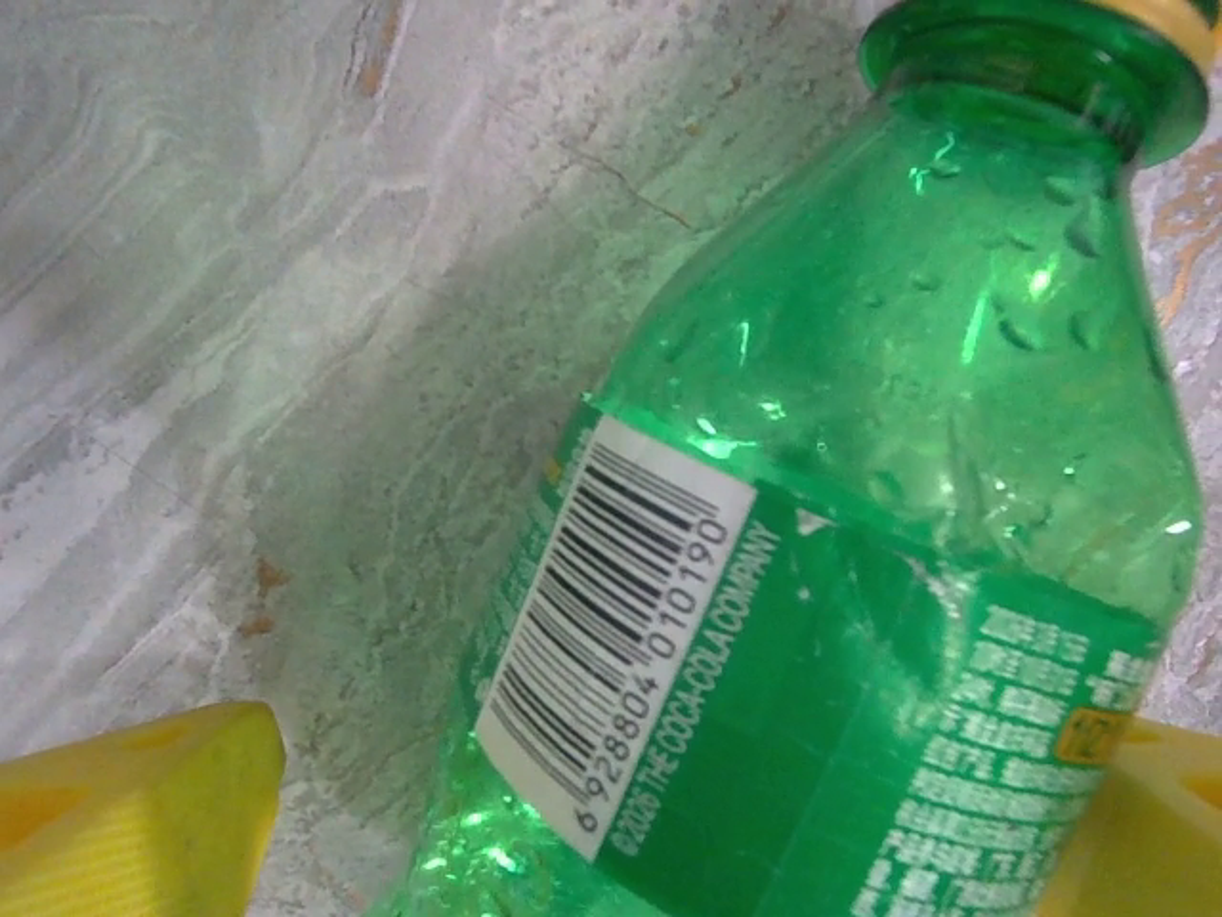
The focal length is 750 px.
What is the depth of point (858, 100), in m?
0.100
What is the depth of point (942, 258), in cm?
6.7
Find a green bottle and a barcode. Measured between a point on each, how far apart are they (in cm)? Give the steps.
Green bottle: at (837, 602), depth ~ 6.0 cm
Barcode: at (652, 520), depth ~ 6.7 cm
Offset in the image plane ~ 1.6 cm
Depth offset = 6.7 - 6.0 = 0.7 cm
Distance = sqrt(offset in the image plane**2 + depth offset**2) = sqrt(1.6**2 + 0.7**2) = 1.7 cm
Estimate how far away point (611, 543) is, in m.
0.069
